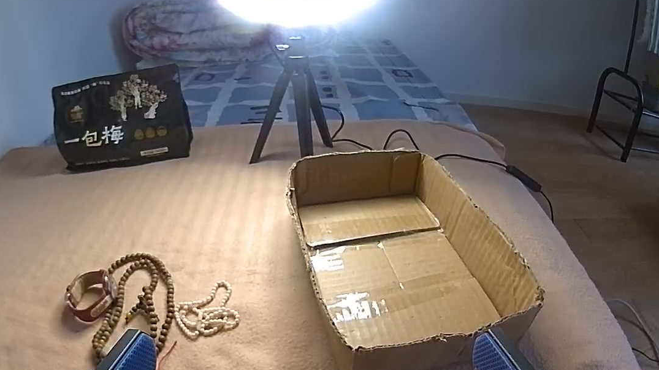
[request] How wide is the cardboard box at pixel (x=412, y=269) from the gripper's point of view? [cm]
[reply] Around 18.5 centimeters
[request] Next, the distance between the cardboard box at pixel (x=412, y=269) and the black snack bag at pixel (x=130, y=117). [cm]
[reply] Around 48.1 centimeters
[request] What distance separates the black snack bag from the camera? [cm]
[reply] Around 53.8 centimeters
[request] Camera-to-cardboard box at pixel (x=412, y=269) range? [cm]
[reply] Around 36.5 centimeters
